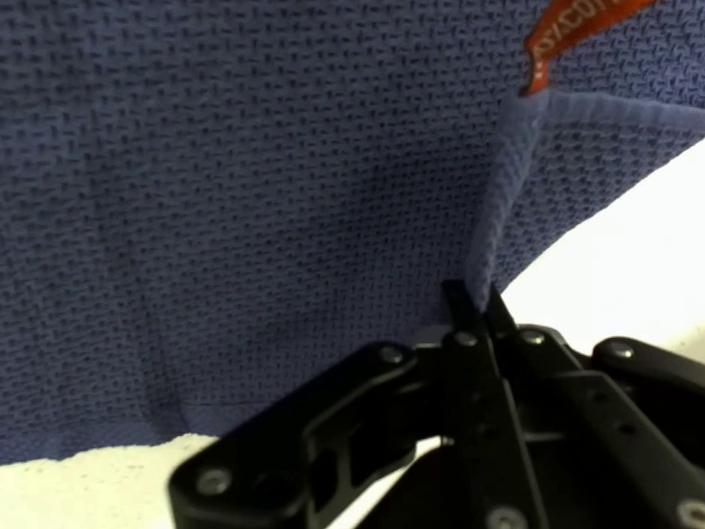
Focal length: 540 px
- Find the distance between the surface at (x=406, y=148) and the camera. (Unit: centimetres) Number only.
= 17.0
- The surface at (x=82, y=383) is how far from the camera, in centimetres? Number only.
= 19.2
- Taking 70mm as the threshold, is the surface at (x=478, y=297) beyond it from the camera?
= Yes
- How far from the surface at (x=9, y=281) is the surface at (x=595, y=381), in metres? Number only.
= 0.162
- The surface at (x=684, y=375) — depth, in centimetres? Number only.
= 10.8
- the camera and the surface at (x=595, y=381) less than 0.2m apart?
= Yes
